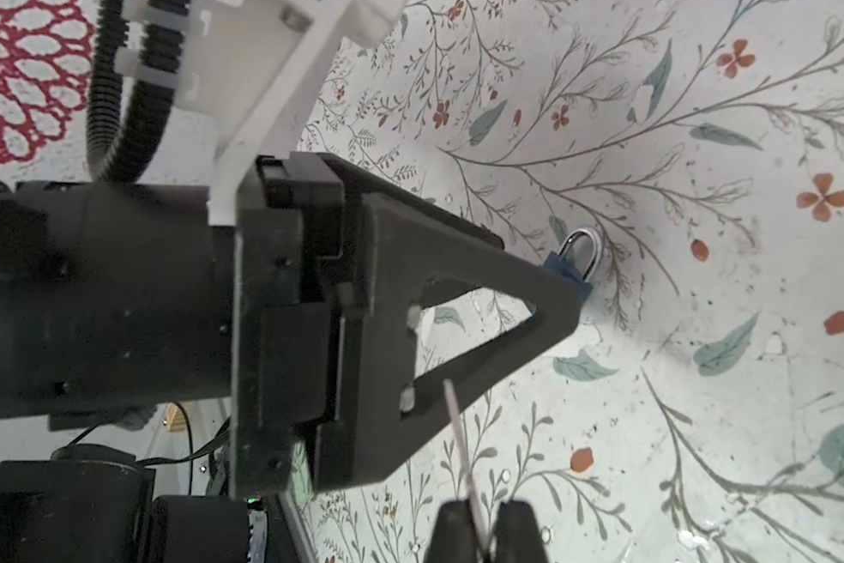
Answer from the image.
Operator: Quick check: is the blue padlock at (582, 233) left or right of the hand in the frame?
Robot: right
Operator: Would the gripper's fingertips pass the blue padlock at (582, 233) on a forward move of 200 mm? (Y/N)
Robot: Y
